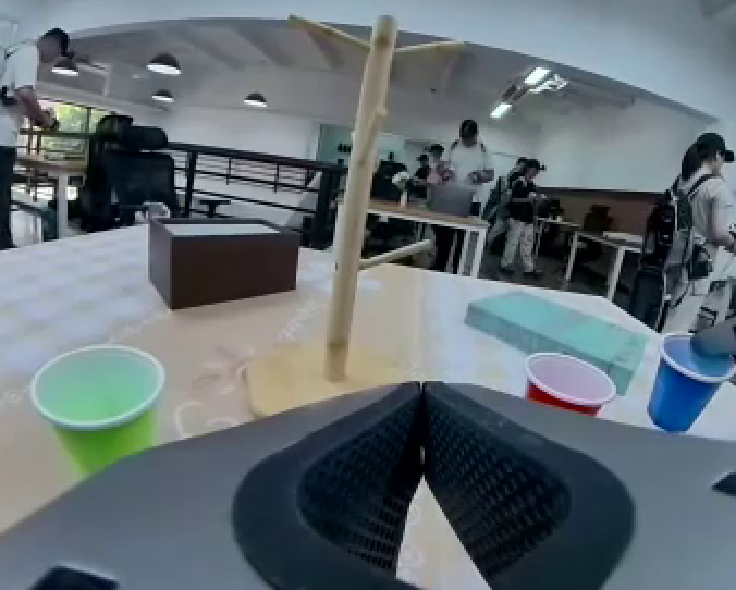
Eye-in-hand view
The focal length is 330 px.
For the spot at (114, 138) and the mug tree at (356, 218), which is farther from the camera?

spot at (114, 138)

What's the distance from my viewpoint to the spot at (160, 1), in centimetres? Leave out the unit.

231

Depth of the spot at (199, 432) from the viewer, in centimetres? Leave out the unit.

24

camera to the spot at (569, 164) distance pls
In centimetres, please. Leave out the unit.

440

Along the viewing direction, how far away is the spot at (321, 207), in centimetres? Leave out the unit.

281

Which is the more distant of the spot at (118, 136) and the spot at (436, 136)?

spot at (436, 136)

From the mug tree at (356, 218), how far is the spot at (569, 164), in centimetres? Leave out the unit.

562

